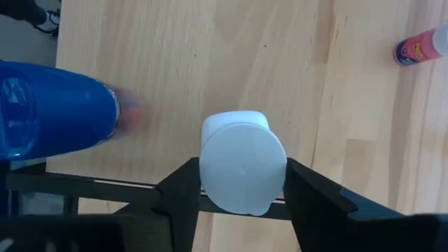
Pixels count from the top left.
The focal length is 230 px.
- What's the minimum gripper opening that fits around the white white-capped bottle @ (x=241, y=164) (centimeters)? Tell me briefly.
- In reality, the white white-capped bottle @ (x=241, y=164) is 3.7 centimeters wide.
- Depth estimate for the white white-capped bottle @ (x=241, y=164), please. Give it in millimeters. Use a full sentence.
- The white white-capped bottle @ (x=241, y=164) is at a depth of 95 millimeters.
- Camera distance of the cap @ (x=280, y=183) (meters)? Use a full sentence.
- Looking through the camera, the cap @ (x=280, y=183) is about 0.097 meters away.
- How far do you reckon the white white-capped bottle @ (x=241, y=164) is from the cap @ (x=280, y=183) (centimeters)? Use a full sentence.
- The vector from the white white-capped bottle @ (x=241, y=164) to the cap @ (x=280, y=183) has a length of 1.9 centimeters.
